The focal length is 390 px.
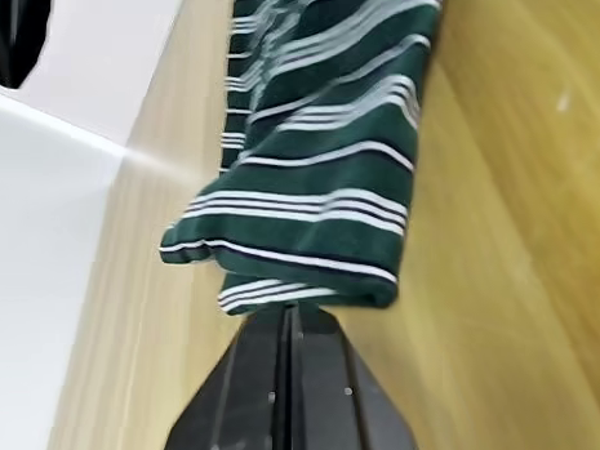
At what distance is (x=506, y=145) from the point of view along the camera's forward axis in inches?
4.34

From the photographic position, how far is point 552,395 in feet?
0.26

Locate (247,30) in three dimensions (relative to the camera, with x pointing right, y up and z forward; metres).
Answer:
(-0.041, 0.147, 0.315)

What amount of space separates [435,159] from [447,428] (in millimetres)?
79

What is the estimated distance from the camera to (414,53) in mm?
144

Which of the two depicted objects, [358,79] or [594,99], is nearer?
[594,99]

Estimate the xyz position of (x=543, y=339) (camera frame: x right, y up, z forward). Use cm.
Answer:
(5.3, -2.5, 8.5)

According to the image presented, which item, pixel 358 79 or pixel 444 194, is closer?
pixel 444 194

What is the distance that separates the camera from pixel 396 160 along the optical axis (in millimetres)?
134

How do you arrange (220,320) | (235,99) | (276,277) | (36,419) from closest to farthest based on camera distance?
(276,277) → (220,320) → (235,99) → (36,419)

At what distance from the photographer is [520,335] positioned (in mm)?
89

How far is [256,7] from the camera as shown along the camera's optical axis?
315 mm

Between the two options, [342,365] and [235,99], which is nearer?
[342,365]

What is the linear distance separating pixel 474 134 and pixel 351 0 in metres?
0.09

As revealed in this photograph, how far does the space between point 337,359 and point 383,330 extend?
0.06 metres

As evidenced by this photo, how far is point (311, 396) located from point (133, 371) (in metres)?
0.31

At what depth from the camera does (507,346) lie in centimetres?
9.0

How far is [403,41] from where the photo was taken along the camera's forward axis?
14.9cm

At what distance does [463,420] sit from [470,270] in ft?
0.12

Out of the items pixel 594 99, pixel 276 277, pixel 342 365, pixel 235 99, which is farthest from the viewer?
pixel 235 99

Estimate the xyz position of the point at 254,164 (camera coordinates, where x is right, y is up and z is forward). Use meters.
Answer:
(-0.020, 0.027, 0.176)

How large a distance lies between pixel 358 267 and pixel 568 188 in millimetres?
58

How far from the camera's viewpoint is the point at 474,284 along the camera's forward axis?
103 mm
